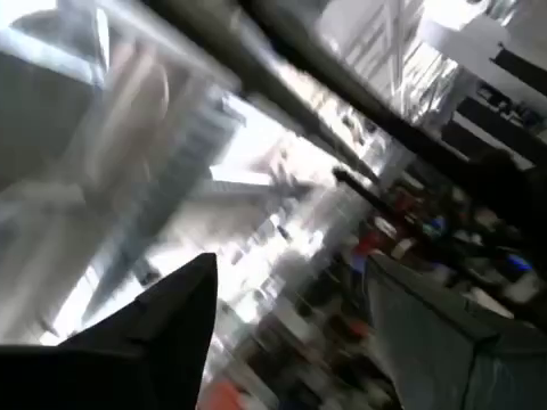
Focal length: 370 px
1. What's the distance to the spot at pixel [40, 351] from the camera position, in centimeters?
About 3.4 cm
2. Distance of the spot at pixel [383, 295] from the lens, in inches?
About 3.6 in
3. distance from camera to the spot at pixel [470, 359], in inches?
About 2.4 in
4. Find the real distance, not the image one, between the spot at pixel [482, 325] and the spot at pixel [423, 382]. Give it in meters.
About 0.019 m
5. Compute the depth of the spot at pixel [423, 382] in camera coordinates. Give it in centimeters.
About 7.5 cm
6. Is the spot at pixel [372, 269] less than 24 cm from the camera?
Yep
